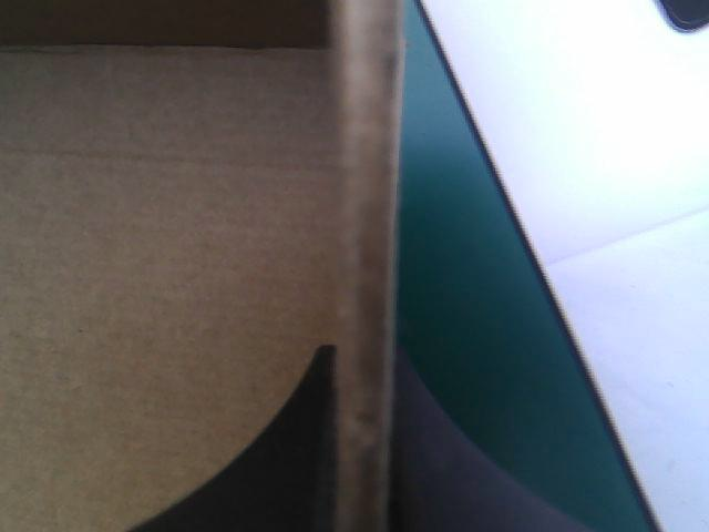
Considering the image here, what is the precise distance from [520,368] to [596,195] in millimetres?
71

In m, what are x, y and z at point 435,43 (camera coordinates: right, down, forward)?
(0.034, -0.082, 0.230)

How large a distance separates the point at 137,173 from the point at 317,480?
0.11 meters

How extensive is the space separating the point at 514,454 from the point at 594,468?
0.03 m

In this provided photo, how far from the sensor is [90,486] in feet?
0.54

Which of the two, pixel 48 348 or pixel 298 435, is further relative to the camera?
pixel 48 348

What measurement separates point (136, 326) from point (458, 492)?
0.12 metres

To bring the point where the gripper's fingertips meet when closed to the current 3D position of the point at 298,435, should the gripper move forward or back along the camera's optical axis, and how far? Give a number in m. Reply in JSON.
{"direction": "back", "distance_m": 0.040}

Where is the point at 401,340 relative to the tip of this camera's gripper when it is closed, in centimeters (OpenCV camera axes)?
(1.8, 0.9, 10.0)

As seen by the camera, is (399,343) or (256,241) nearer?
(256,241)

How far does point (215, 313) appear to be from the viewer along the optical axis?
0.16 metres

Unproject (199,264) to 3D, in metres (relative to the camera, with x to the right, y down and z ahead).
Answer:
(-0.043, 0.007, 0.155)

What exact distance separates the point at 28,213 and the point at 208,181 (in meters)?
0.05

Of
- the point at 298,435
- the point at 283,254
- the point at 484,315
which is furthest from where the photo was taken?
the point at 484,315

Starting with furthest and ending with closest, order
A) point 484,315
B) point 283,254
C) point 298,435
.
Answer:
1. point 484,315
2. point 283,254
3. point 298,435

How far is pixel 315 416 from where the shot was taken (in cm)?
8.8

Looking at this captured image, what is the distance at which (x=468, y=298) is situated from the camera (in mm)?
214

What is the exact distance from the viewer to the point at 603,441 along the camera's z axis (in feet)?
0.64

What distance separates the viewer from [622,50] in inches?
8.22

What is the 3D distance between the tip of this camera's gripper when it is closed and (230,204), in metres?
0.06

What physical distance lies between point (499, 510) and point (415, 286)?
15.9 cm

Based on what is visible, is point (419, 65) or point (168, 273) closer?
point (168, 273)

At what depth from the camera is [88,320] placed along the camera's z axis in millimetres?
161

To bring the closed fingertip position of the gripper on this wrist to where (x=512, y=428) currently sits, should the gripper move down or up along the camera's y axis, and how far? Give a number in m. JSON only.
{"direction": "down", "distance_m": 0.038}

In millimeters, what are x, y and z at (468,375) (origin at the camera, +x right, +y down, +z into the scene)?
(44, 52, 212)

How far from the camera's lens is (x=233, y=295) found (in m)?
0.15

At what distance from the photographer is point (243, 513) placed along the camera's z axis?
62 mm
